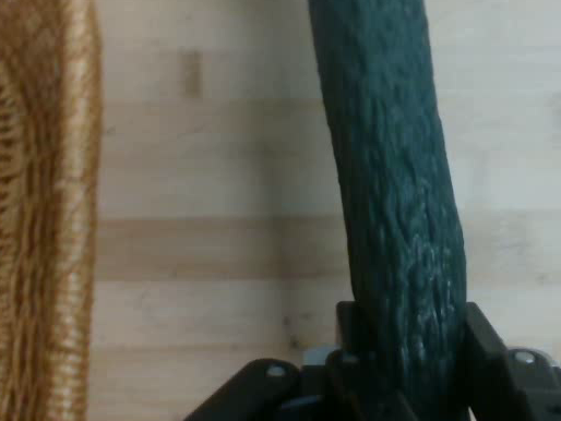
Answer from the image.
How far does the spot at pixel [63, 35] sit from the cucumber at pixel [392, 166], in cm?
10.3 cm.
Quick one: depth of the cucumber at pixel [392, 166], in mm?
152 mm.
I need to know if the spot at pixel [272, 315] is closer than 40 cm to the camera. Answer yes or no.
Yes.
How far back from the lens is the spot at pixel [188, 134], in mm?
264 mm.
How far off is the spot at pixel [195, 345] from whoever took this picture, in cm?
24.5 cm.
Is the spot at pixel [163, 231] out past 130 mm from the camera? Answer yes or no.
Yes.
